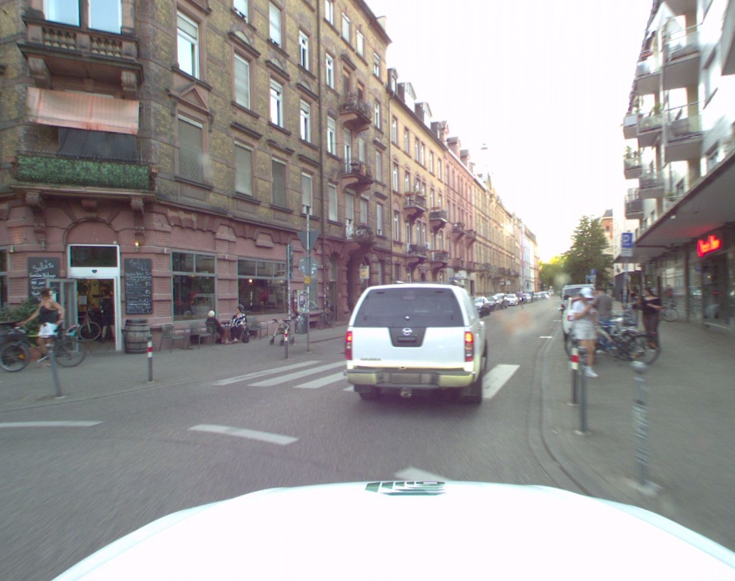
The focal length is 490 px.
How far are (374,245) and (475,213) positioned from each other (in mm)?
33484

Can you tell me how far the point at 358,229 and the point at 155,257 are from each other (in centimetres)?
1455

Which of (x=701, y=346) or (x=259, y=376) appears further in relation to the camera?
(x=701, y=346)

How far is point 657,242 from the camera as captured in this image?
69.2 feet

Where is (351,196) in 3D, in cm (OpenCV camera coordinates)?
(-78, -522, 2776)

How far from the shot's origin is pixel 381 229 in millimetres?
32278

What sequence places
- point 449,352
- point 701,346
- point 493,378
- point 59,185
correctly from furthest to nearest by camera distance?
point 59,185, point 701,346, point 493,378, point 449,352

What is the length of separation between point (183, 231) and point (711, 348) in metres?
15.3

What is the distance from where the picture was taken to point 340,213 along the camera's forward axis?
85.8ft

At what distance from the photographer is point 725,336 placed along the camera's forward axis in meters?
13.3

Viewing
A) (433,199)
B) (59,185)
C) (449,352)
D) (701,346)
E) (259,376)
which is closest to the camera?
(449,352)

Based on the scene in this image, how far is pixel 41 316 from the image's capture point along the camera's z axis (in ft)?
39.0

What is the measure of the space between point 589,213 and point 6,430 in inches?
2859

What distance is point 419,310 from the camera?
25.3 ft

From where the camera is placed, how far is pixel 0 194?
553 inches

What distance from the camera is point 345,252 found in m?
26.4

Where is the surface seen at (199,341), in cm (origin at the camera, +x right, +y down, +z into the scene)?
(-557, 169, 1679)

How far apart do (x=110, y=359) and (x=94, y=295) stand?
7.88 m

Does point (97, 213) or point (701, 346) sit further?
point (97, 213)

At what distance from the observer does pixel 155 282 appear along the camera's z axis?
49.3 feet

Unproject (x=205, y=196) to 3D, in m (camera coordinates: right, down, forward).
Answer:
(-5.43, -3.13, 17.03)

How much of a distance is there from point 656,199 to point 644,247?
364 cm

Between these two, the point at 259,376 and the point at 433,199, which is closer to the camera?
the point at 259,376
